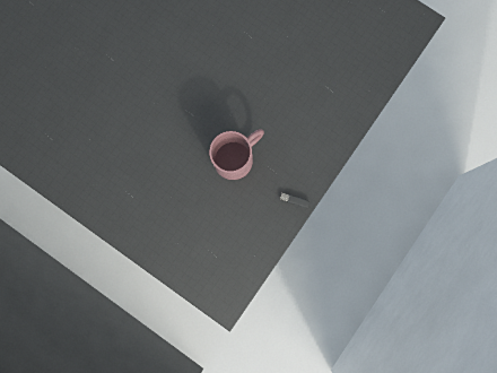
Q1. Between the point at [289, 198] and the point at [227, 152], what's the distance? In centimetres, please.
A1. 14.6cm.

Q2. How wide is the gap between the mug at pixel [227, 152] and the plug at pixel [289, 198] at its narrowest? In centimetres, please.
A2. 7.4cm.

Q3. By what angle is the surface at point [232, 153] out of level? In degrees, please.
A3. 0 deg.

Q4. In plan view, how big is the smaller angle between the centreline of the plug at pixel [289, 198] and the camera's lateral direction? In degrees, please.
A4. 18 deg.

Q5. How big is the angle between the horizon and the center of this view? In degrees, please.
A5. 83 deg.

